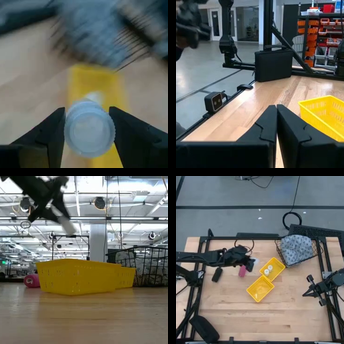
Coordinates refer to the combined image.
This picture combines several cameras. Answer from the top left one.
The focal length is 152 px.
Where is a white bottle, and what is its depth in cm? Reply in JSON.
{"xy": [88, 128], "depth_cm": 9.3}
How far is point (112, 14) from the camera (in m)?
0.391
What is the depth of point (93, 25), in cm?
32.8
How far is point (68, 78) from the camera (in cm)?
34.6
